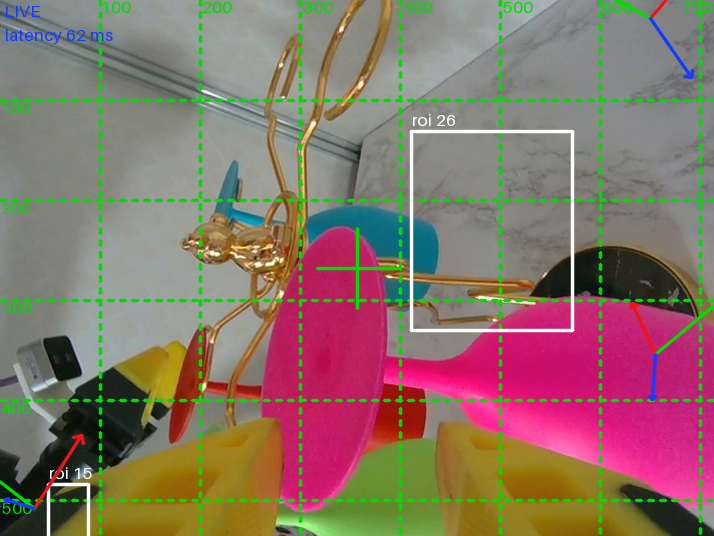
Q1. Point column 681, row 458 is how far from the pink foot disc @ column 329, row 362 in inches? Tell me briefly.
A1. 5.3 inches

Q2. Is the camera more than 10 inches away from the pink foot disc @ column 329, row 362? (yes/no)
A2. No

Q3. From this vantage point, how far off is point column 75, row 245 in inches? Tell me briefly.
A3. Its depth is about 28.1 inches.

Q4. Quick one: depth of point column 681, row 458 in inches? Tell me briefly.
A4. 6.0 inches, roughly.

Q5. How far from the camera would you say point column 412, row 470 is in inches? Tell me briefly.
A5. Roughly 8.9 inches.

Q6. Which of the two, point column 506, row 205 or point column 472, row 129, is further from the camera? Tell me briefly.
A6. That's point column 472, row 129.

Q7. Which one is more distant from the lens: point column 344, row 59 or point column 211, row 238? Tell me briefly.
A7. Point column 344, row 59 is further.

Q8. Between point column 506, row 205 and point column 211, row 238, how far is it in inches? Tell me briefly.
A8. Approximately 15.2 inches.

